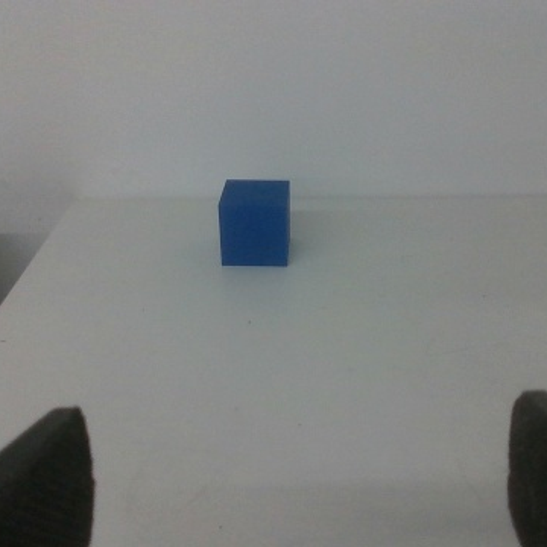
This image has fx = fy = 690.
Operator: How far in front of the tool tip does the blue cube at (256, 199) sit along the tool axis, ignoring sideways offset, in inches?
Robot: 15.7 in
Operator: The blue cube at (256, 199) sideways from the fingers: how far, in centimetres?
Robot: Left 2.4 cm
